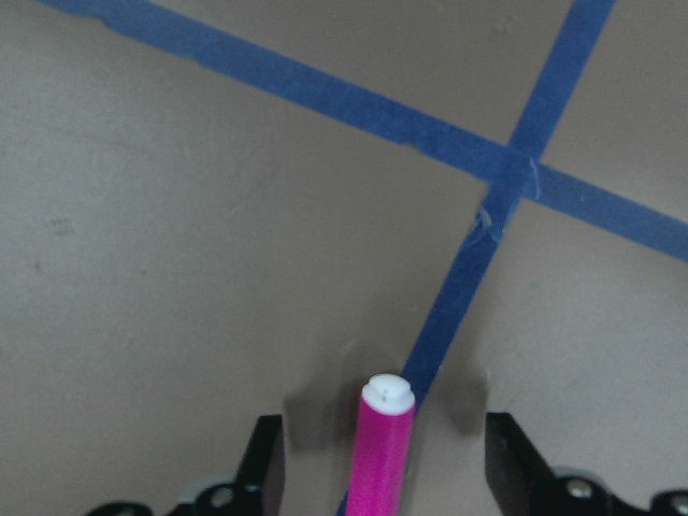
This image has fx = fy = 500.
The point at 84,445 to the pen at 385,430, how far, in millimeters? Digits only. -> 97
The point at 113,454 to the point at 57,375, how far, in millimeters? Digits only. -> 31
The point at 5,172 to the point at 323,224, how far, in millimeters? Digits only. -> 88
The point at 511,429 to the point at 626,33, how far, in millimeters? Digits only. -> 109
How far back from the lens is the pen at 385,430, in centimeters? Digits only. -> 14.3
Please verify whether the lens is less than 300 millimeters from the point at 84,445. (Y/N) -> Y
